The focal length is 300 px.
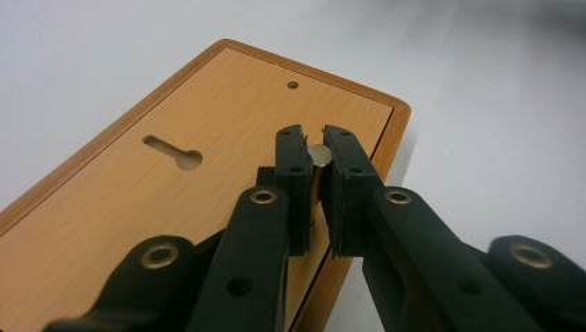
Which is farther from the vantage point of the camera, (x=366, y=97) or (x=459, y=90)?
(x=459, y=90)

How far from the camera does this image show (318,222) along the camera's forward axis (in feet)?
0.381

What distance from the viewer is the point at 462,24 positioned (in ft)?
0.900

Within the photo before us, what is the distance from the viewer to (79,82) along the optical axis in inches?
8.17

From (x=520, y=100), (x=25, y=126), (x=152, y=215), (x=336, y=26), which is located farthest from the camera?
(x=336, y=26)

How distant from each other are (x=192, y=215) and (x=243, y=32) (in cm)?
19.5

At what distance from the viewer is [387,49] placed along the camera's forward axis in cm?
24.5

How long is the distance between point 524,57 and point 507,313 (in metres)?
0.280

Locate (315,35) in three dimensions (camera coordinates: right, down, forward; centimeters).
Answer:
(1.9, -11.2, 25.5)

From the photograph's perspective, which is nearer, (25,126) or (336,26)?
(25,126)

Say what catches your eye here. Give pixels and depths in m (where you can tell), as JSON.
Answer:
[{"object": "flat rectangular wooden board", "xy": [138, 201], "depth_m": 0.115}, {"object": "small silvery metal peg", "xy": [318, 157]}]

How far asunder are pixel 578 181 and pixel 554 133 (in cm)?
3.9

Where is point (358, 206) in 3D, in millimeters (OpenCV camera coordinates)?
(18, 11, 83)

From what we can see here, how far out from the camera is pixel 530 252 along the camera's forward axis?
61 mm

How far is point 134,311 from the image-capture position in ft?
0.154

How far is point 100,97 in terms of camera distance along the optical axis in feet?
0.652

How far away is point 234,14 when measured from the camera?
27.3 centimetres

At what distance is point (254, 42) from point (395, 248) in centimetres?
22.5
